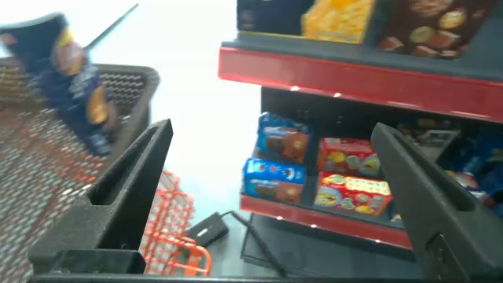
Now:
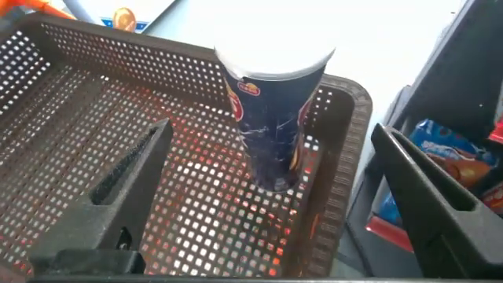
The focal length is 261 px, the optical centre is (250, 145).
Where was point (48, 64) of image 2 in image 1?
out of view
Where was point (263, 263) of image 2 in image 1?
hidden
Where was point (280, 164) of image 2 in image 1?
[71, 122]
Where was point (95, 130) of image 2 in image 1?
out of view
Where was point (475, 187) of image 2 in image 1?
[304, 154]
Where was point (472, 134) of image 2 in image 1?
[295, 115]
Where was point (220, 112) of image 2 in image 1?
hidden
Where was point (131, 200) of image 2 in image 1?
on the gripper
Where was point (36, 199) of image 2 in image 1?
out of view
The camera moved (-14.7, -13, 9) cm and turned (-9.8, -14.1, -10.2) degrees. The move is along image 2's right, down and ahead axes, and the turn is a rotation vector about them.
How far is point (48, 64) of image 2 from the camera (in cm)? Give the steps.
Same point in image 1: out of view, so can't triangulate
Depth by eye ≈ 47.4 cm
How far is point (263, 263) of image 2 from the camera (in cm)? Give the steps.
Same point in image 1: hidden, so can't triangulate
Depth by eye ≈ 28.7 cm
